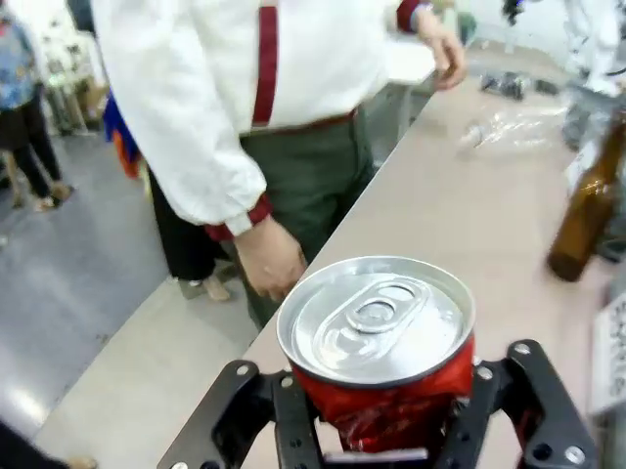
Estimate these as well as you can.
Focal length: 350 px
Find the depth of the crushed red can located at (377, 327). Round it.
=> 11 cm
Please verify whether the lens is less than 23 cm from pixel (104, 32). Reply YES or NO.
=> NO
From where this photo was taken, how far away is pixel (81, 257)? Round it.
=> 182 cm
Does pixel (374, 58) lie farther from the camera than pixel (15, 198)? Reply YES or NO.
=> NO
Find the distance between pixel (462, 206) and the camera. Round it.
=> 43 cm
